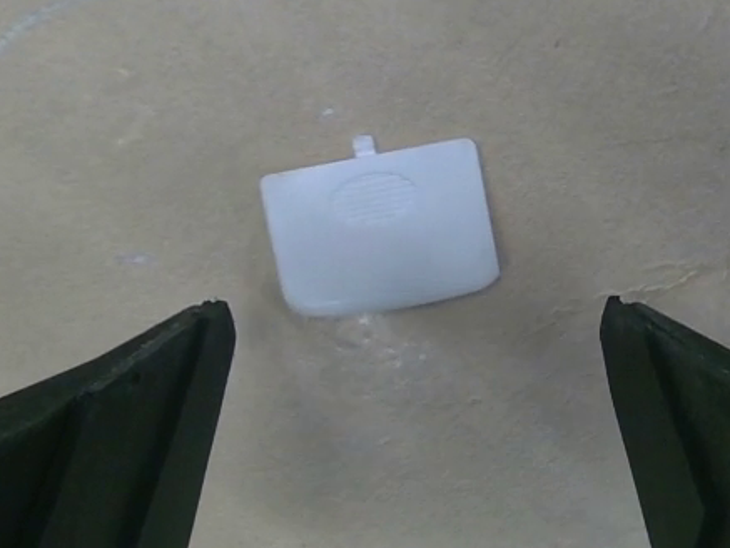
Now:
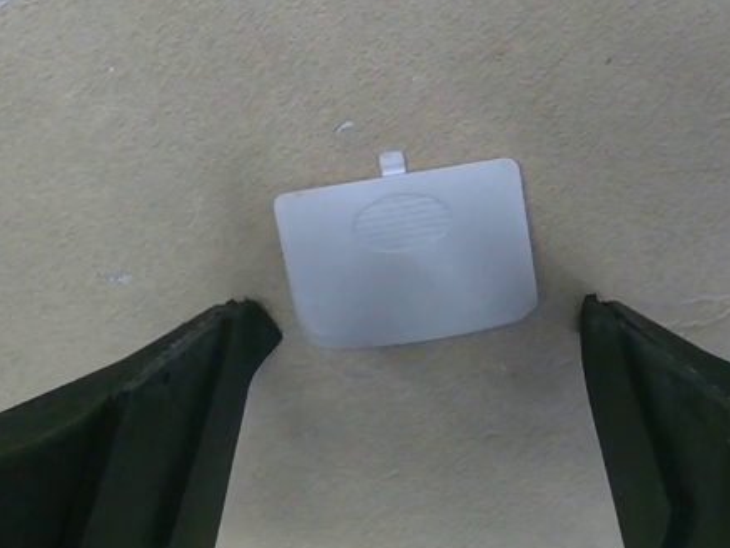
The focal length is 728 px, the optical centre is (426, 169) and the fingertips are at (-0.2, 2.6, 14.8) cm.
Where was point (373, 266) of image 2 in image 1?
[349, 239]
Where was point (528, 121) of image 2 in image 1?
[488, 101]
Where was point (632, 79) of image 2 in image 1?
[579, 59]
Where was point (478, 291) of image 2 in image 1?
[445, 260]
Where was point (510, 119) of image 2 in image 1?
[471, 100]
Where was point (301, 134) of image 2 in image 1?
[287, 122]
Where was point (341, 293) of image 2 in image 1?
[322, 265]
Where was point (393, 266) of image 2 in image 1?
[366, 239]
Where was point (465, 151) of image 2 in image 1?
[432, 131]
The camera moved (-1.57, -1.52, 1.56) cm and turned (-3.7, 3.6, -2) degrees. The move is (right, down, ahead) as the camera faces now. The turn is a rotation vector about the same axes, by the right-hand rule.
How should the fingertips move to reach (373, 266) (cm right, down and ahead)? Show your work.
Same point in image 1: (349, 239)
Lens distortion: small
Without the rotation = (349, 239) rotated by (3.7, -3.6, 2) degrees = (301, 189)
Disparity in y = 189 - 266 = -77 px
Pixels from centre = 189 - 169 = 20 px
Depth = (focal length * move down - pixels from centre * move ahead) / disparity = (728 * (-1.52) - 20 * 1.56) / (-77) = (-1106.56 - 31.2) / (-77) = -1137.76 / (-77) = 14.8 cm
Right of the camera = (x - centre x) * depth / focal length = (373 - 426) * 14.8 / 728 = -1.1 cm
Down from the camera = (y - centre y) * depth / focal length = (266 - 169) * 14.8 / 728 = 2.0 cm
From the fingertips = (right, down, depth) - fingertips = (-1.1, 2.0, 14.8) - (-0.2, 2.6, 14.8) = (-0.9, -0.6, 0.0) cm
Between the fingers? yes
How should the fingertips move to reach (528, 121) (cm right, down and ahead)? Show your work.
Same point in image 1: (488, 101)
Lens distortion: small
Without the rotation = (488, 101) rotated by (3.7, -3.6, 2) degrees = (446, 55)
Disparity in x = 446 - 528 = -82 px
Pixels from centre = 446 - 426 = 20 px
Depth = (focal length * move right - pixels from centre * move ahead) / disparity = (728 * (-1.57) - 20 * 1.56) / (-82) = (-1142.96 - 31.2) / (-82) = -1174.16 / (-82) = 14.3 cm
Right of the camera = (x - centre x) * depth / focal length = (528 - 426) * 14.3 / 728 = 2.0 cm
Down from the camera = (y - centre y) * depth / focal length = (121 - 169) * 14.3 / 728 = -0.9 cm
From the fingertips = (right, down, depth) - fingertips = (2.0, -0.9, 14.3) - (-0.2, 2.6, 14.8) = (2.2, -3.5, -0.5) cm
Between the fingers? no
